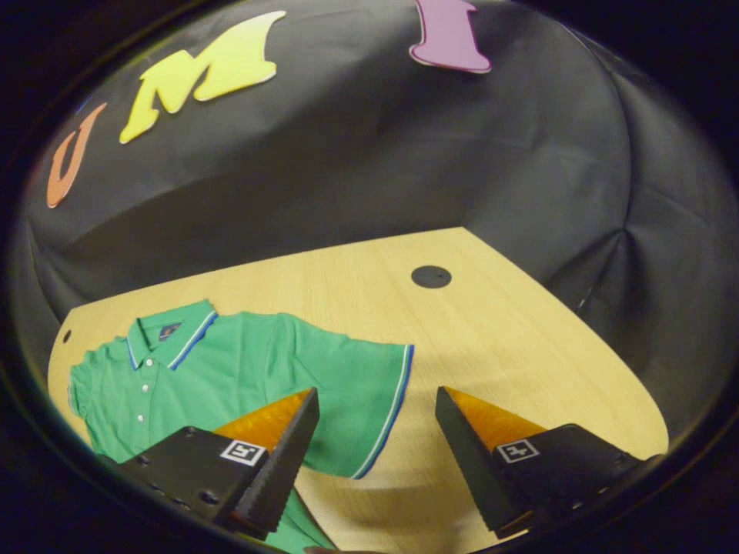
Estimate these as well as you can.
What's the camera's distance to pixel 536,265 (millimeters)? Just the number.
491
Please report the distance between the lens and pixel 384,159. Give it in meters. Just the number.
0.344
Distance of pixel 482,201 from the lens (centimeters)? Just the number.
40.7
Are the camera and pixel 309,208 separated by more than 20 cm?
Yep
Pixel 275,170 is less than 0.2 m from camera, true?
Nope
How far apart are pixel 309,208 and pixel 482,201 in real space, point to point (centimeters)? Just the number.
31.3
